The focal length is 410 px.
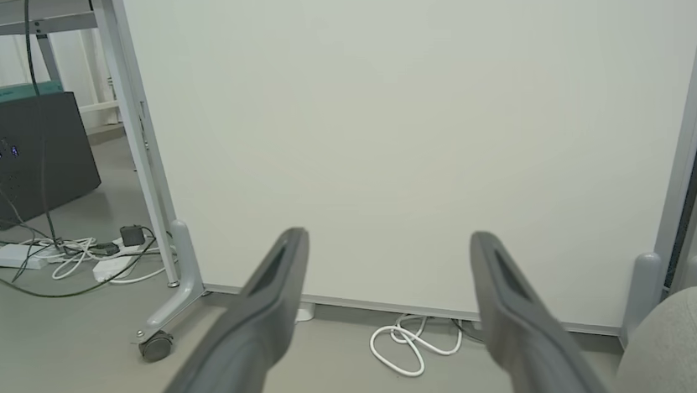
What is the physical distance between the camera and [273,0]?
712 mm

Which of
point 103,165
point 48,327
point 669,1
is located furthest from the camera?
point 103,165

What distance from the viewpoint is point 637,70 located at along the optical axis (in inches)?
22.01

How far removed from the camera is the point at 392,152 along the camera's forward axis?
0.734 m

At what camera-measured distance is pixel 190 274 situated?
0.988 metres

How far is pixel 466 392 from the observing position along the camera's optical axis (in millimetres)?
702

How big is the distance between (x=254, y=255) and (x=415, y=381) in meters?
0.439

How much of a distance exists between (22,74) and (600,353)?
2.948m

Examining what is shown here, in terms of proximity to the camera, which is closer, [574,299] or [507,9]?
[507,9]

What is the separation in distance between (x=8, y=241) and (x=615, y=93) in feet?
6.361

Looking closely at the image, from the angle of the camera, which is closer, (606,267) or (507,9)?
(507,9)

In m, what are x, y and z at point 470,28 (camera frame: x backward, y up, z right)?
(-0.620, 0.255, 0.184)

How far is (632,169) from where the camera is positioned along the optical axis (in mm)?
604

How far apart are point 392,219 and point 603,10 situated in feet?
1.554

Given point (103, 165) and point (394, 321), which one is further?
point (103, 165)

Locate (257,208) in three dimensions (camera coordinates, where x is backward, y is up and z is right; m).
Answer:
(-0.879, -0.027, -0.191)

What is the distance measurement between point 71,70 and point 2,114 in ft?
4.526

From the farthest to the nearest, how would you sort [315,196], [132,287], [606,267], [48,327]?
[132,287] → [48,327] → [315,196] → [606,267]

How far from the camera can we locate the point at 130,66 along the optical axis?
856mm

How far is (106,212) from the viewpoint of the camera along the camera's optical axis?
1834mm

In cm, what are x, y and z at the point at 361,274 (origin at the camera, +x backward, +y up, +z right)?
(-85.2, -16.4, 2.5)

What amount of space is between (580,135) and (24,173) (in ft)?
6.672

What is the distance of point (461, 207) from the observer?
0.725 metres
